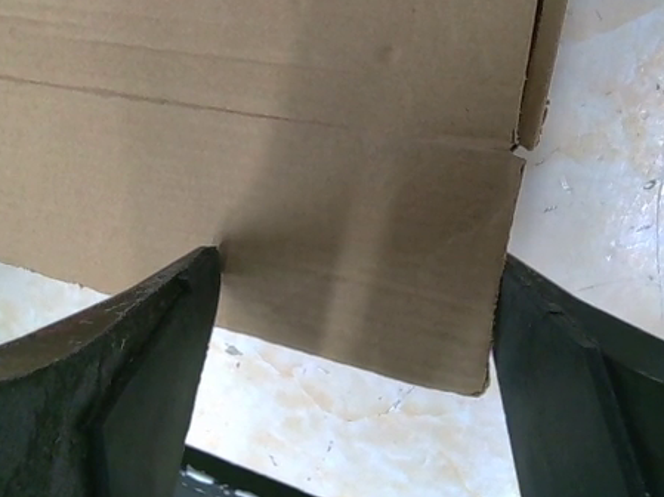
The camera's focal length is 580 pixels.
L/R of the cardboard seen at (246, 40) w.r.t. gripper - left
the cardboard seen at (246, 40) depth along approach from the jaw tips - 4 cm
